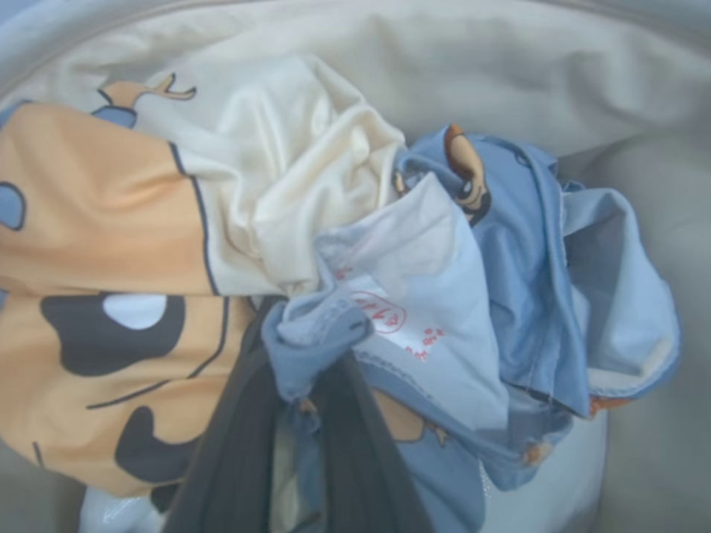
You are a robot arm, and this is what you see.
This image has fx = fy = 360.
The depth of the spot at (71, 22) is 0.113 meters.
The depth of the spot at (604, 50) is 0.130 meters.
The depth of the spot at (347, 23) is 0.124 meters.
The depth of the spot at (532, 22) is 0.122 meters.
The depth of the spot at (601, 41) is 0.127 meters.
The depth of the spot at (652, 19) is 0.116 meters.
